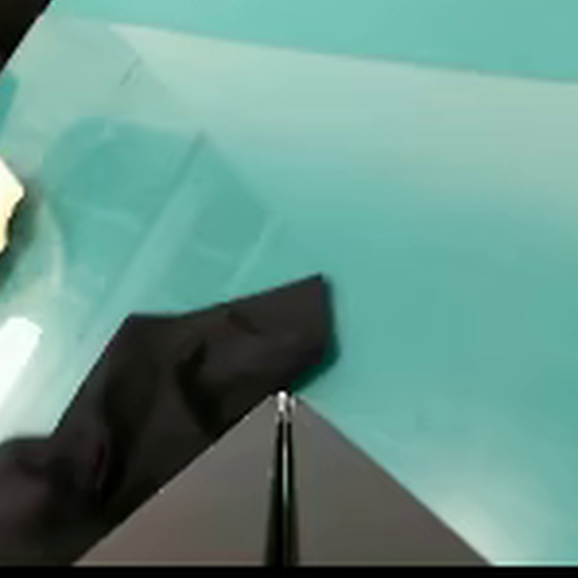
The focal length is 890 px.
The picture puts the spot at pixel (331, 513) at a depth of 5 inches.
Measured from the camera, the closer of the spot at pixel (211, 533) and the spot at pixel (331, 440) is the spot at pixel (211, 533).
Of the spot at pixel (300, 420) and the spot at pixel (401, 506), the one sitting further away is the spot at pixel (300, 420).
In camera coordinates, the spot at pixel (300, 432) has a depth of 6 inches.
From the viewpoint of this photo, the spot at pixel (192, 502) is 5 inches away.
